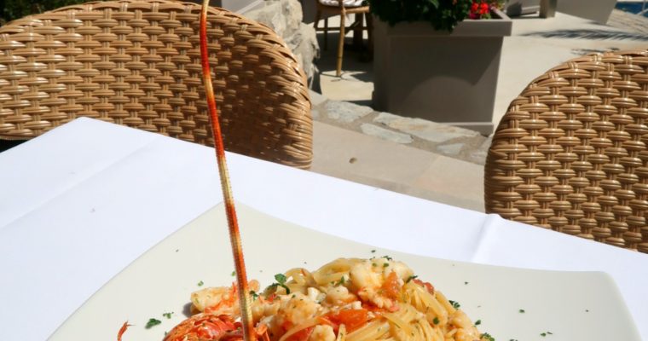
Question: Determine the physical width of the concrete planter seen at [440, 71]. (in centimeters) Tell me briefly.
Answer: Probably around 57 centimeters.

